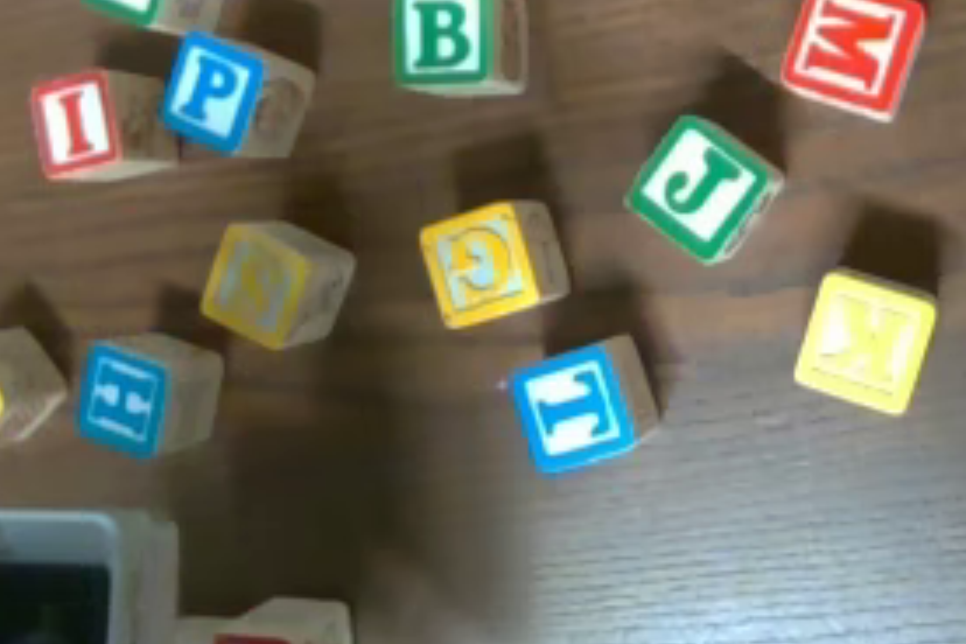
How wide do my fingers need to spread to hold the block located at column 869, row 330 in centimetres? No need to be exact. Number only.
3

What's the yellow-faced cube located at column 488, row 250's width in centimetres? No need to be exact. Number only.
4

Does the wooden cube located at column 278, row 281 measure wider than 7 centimeters across? True or false?
False

Estimate how far from the lens the yellow-faced cube located at column 488, row 250 is. In centimetres, please. No need to be exact. Number only.
32

